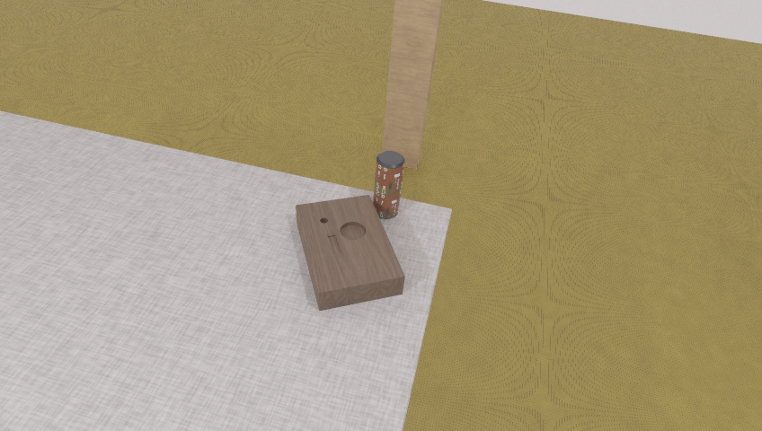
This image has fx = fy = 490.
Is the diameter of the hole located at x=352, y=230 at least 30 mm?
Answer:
yes
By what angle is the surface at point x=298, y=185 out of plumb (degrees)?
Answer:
90 degrees
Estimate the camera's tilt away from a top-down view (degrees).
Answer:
48 degrees
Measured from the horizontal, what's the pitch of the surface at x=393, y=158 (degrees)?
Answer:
0 degrees
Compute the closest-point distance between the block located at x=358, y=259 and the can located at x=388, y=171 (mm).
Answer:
9 mm
